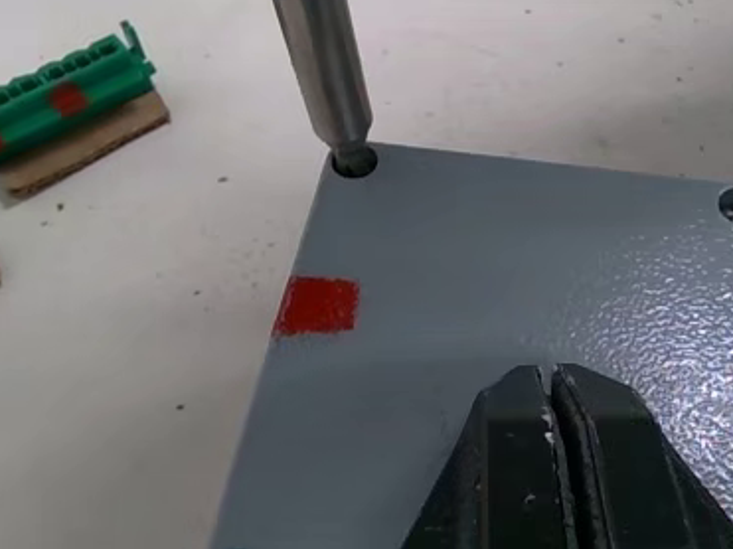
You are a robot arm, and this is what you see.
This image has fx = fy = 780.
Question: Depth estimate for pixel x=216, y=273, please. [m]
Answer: 0.189 m.

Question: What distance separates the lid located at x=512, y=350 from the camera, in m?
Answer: 0.103 m.

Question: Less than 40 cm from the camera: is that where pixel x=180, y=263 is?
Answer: Yes.

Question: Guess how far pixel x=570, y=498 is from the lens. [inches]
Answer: 2.8 in.

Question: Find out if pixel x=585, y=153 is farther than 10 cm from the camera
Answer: Yes.

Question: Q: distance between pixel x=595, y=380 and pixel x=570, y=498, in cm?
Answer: 2.6 cm.

